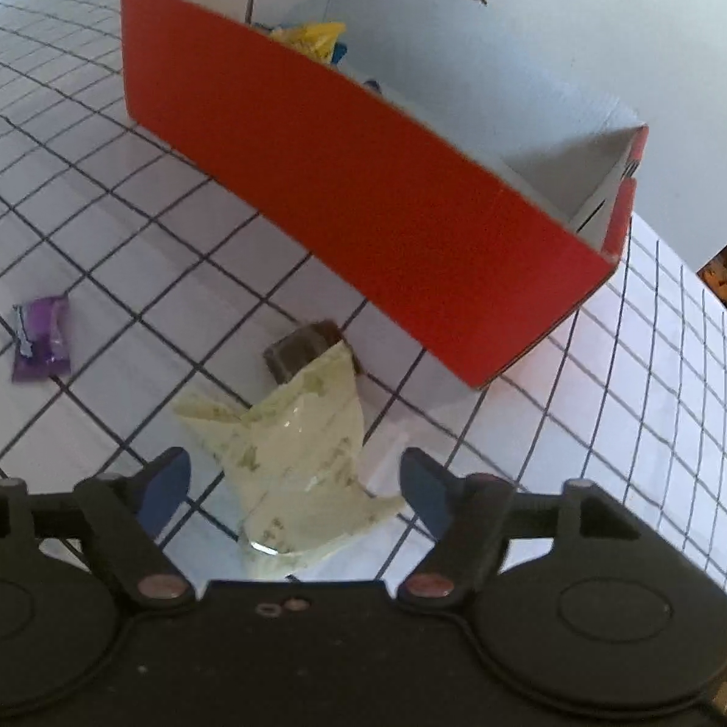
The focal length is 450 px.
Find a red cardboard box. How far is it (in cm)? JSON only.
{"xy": [369, 179], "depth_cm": 16.7}
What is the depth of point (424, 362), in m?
0.217
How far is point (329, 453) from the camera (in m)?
0.143
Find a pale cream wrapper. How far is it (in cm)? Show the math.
Pixel: (296, 453)
Edges: (267, 396), (322, 559)
Size in pixels = √((322 − 267)² + (559 − 396)²) = 172 px
True size ≈ 5.9 cm
Distance = focal length × true size ÷ size in pixels = 450 × 5.9 ÷ 172 = 15.4 cm
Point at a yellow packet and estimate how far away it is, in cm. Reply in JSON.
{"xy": [314, 36], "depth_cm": 19.5}
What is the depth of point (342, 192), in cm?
18.4
